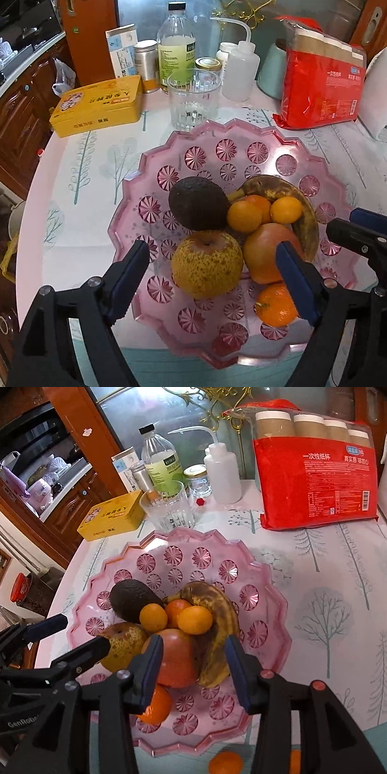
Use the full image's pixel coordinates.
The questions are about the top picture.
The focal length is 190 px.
2 inches of clearance, enough for the avocado seen at (198, 203)?
[A] No [B] Yes
A
need distance the squeeze bottle seen at (240, 68) to the yellow tin seen at (98, 105)
[A] 10.5 inches [B] 4.8 inches
A
